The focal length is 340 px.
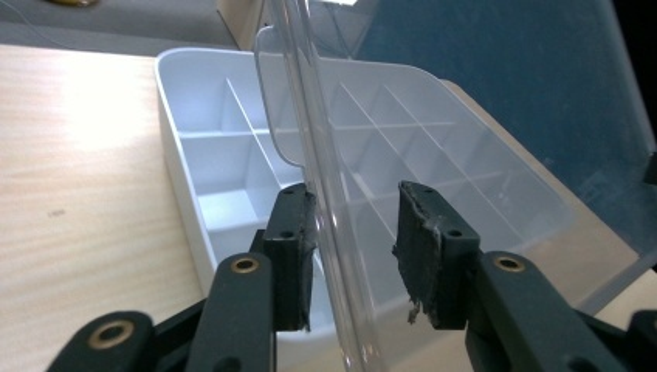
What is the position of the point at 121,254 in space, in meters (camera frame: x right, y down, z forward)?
(-0.136, 0.045, 0.219)

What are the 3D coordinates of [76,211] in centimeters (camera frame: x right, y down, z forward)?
(-17.2, 1.7, 22.7)

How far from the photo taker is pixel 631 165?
0.274 meters

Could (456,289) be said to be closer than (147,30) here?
Yes

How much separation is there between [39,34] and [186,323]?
174.2 cm

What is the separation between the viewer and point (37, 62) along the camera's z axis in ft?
0.988

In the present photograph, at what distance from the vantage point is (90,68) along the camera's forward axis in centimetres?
32.0

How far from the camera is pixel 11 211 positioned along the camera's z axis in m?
0.213

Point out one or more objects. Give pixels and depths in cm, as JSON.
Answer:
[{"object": "white compartment tray", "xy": [234, 148], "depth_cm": 25.5}]

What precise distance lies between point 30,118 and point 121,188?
96 millimetres

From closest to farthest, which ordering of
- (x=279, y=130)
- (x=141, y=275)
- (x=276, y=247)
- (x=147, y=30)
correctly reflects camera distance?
(x=276, y=247) → (x=279, y=130) → (x=141, y=275) → (x=147, y=30)

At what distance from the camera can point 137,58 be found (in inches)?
14.00

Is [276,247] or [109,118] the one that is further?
[109,118]

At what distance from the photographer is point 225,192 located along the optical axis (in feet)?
0.913

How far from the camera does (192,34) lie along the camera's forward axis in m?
1.678

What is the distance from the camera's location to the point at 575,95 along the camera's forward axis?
27.9 cm

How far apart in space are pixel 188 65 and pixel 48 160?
12.3 cm

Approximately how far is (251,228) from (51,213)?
13.2 centimetres
